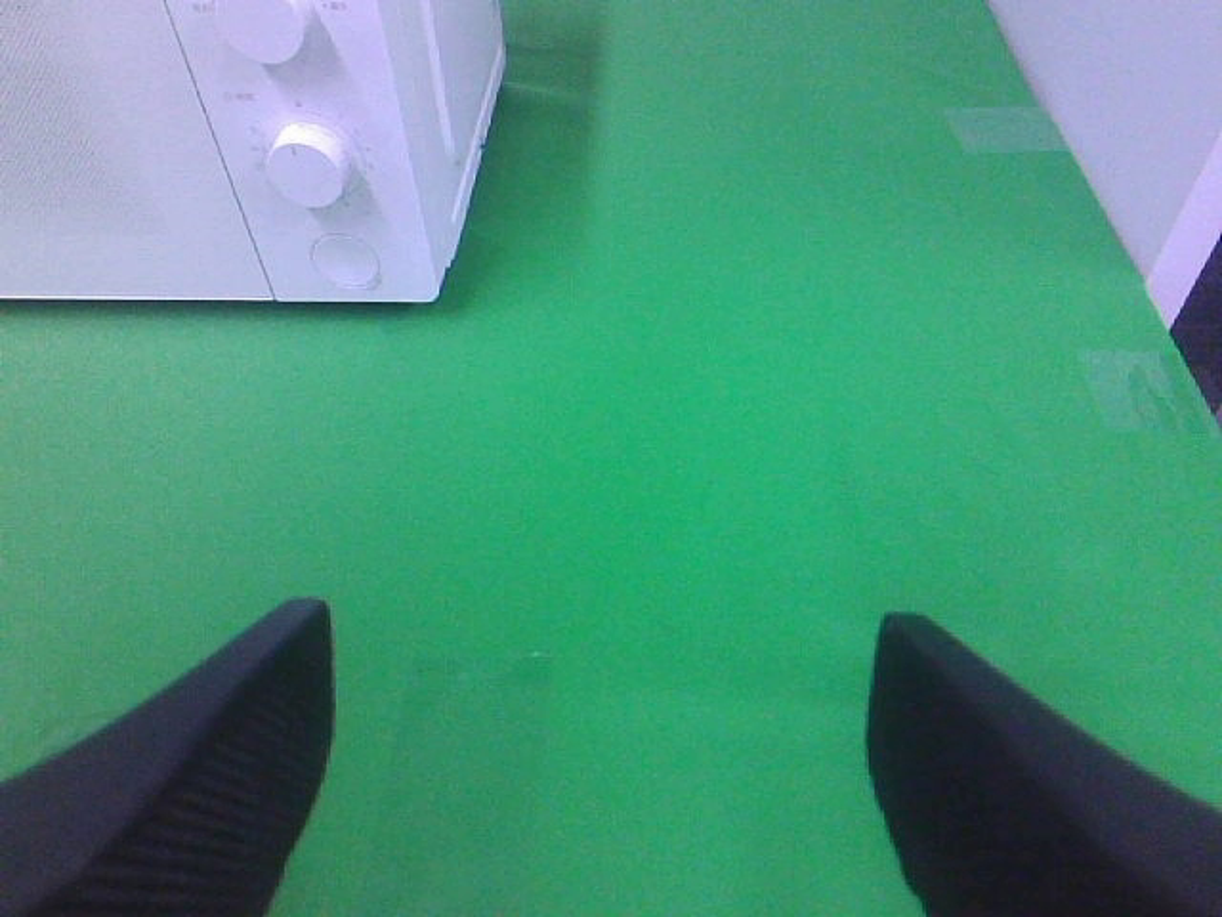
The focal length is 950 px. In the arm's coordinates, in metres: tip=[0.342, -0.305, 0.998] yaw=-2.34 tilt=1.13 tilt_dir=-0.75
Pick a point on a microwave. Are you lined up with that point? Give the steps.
Microwave: at (251, 144)
Spot straight below the gripper: below the image
Error right in the image ≈ -0.166 m
Error up in the image ≈ 0.349 m
Image right, in the arm's axes = (cos(yaw), sin(yaw)) = (cos(-2.34), sin(-2.34)) = (-0.696, -0.718)
Image up, in the arm's axes = (-sin(yaw), cos(yaw)) = (0.718, -0.696)
Move = error right × image right + error up × image up = -0.166 × (-0.696, -0.718) + 0.349 × (0.718, -0.696) = (0.366, -0.124) m
Goal = tip + move = (0.342, -0.305) + (0.366, -0.124) = (0.708, -0.429) m
Distance to move = √(0.366² + (-0.124)²) = 0.386 m
Lined up (within 0.02 m)? 0.386 ≥ 0.02, so no
